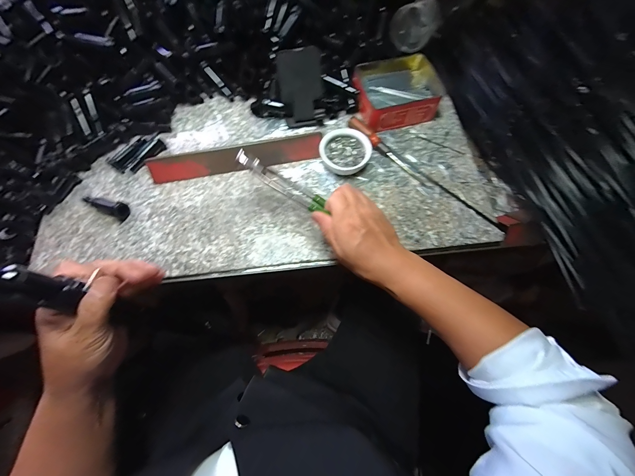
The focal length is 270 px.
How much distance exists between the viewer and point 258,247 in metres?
0.374

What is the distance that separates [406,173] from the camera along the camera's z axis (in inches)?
16.50

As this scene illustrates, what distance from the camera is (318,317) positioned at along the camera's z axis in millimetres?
1035

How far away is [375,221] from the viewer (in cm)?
30.9

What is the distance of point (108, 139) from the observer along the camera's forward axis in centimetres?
42.1

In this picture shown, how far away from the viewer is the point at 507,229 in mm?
386

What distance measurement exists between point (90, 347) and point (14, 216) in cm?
29.8

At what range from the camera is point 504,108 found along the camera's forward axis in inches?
16.55

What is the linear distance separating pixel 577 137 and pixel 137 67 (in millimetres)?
653

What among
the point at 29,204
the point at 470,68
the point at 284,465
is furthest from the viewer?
the point at 470,68

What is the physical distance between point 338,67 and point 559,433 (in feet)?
1.659

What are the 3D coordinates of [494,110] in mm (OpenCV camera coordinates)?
(285, -205, 438)

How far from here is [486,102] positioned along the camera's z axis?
0.453m

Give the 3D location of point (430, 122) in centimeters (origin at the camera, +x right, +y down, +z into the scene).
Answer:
(19.0, -19.5, 45.8)

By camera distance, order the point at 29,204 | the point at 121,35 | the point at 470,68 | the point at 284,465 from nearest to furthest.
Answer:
the point at 284,465
the point at 29,204
the point at 121,35
the point at 470,68

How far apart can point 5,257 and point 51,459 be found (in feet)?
0.951

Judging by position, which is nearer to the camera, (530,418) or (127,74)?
(530,418)

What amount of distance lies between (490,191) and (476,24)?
1.037 feet

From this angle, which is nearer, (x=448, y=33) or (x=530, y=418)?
(x=530, y=418)

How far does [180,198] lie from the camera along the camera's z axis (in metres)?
0.399

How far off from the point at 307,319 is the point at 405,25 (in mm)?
901

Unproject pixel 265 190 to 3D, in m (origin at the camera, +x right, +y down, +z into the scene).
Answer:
(-0.078, -0.071, 0.404)
